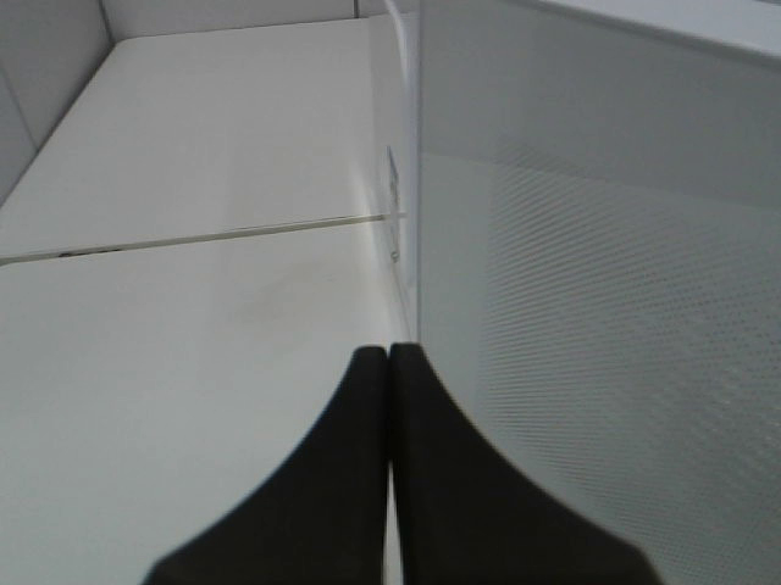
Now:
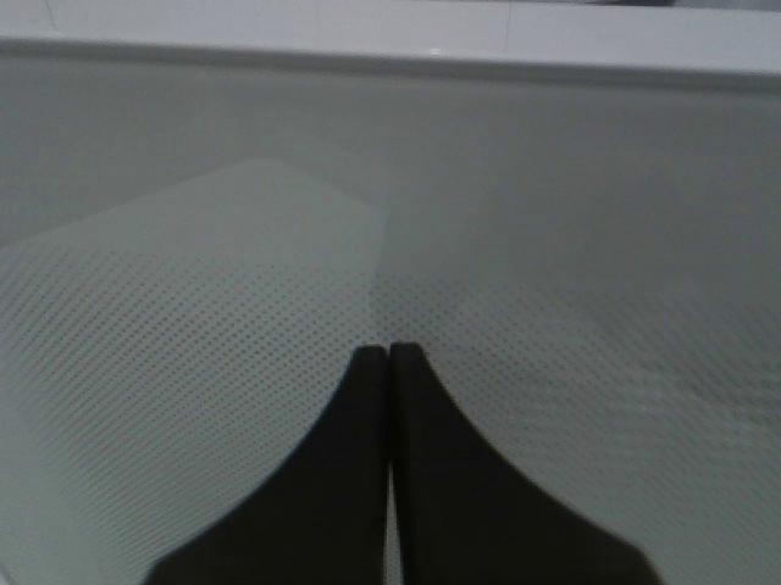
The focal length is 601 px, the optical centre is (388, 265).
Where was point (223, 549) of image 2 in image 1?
on the gripper
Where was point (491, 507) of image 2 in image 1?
on the gripper
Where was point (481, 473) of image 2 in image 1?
on the gripper
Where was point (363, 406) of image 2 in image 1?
on the gripper
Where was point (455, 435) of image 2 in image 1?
on the gripper
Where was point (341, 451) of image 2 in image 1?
on the gripper
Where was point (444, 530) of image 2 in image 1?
on the gripper
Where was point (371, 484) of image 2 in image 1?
on the gripper
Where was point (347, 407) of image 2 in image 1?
on the gripper
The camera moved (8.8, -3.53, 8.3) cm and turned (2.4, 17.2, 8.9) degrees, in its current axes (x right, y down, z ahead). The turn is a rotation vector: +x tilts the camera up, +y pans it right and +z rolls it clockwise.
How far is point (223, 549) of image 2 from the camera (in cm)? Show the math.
Same point in image 1: it moves with the camera, so can't triangulate
Depth ≈ 5.8 cm
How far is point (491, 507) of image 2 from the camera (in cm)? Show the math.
Same point in image 1: it moves with the camera, so can't triangulate
Depth ≈ 6.5 cm
